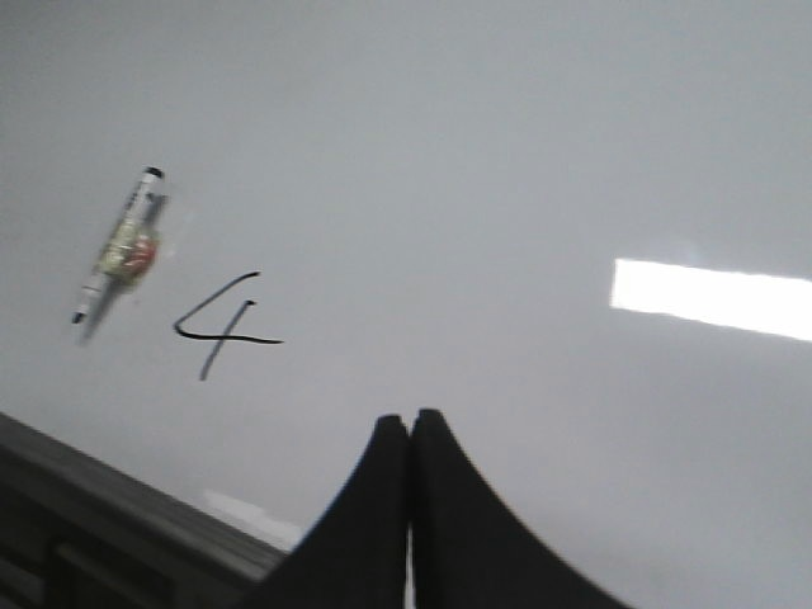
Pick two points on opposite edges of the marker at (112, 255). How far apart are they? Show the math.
Actual size ≈ 12.9 cm
Opposite edges: (78, 322), (157, 169)
Apparent size = sqrt((157 - 78)^2 + (322 - 169)^2) = 172 px
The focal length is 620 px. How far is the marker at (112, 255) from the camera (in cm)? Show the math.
Distance from the camera = focal length * actual size / apparent size = 620 * 12.9 / 172 = 46.5 cm
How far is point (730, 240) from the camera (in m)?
0.319
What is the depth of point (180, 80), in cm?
57.1
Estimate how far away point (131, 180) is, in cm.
52.6
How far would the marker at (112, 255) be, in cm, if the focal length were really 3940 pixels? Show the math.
Distance from the camera = focal length * actual size / apparent size = 3940 * 12.9 / 172 = 295.5 cm
